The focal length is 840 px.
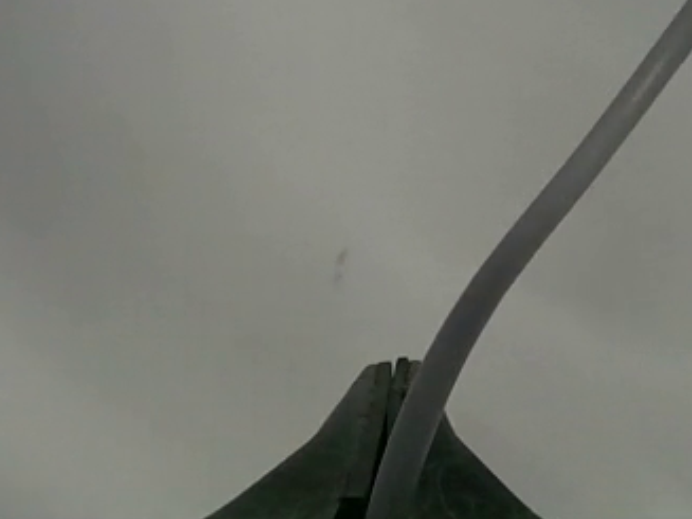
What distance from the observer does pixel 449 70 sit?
0.27 m

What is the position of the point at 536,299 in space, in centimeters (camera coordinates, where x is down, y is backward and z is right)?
(1.3, -25.6, 5.9)

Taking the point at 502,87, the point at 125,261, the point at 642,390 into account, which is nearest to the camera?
the point at 642,390

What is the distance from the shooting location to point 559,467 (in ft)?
0.82

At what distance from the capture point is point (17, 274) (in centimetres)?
36.0

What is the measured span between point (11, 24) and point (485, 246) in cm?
23.1

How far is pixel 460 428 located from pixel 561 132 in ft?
0.33

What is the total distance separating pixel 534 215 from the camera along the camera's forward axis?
0.833 feet

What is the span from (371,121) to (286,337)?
0.08m

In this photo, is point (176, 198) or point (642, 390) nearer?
point (642, 390)

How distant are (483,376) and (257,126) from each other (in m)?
0.12

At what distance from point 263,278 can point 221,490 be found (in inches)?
3.12

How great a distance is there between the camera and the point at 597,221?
0.813ft

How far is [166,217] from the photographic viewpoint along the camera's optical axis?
0.33 m

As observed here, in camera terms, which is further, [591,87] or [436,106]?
[436,106]

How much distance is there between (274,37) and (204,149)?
4.9 centimetres

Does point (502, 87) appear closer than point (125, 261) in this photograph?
Yes

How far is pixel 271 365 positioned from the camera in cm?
30.1

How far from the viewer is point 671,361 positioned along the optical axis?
0.775 feet

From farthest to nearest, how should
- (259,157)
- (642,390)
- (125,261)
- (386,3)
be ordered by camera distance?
(125,261), (259,157), (386,3), (642,390)

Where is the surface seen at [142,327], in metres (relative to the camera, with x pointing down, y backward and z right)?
(0.026, -0.329, -0.077)

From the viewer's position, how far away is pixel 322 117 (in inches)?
11.58

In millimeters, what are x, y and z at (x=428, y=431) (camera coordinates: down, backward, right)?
(22, -108, 11)
